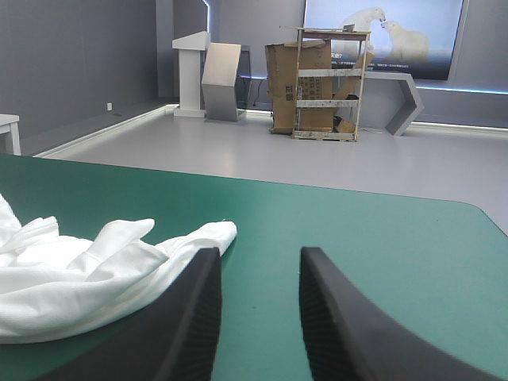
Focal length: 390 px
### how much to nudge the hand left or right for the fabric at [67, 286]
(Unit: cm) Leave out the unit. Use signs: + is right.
-15.7

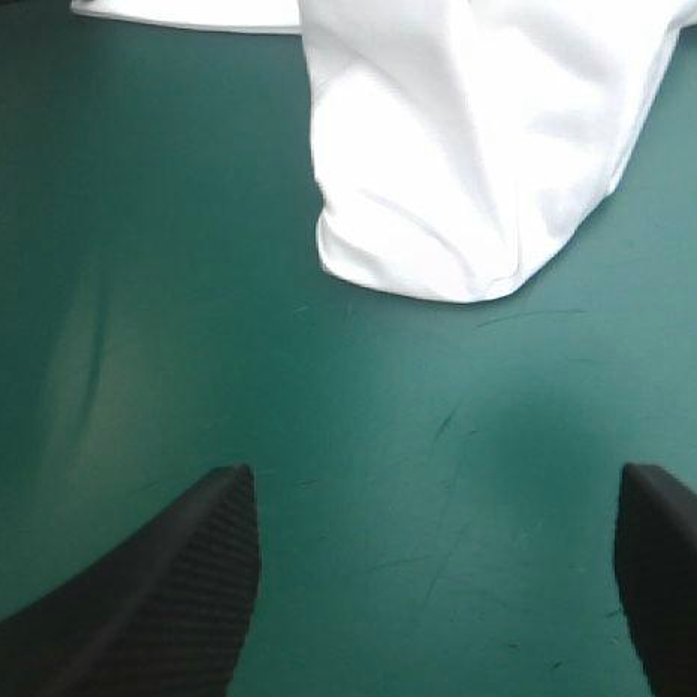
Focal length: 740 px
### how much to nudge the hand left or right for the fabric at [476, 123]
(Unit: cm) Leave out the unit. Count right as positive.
2.0

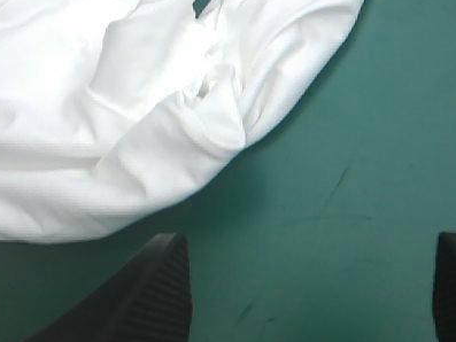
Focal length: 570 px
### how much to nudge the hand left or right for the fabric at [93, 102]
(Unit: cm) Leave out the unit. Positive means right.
-10.3

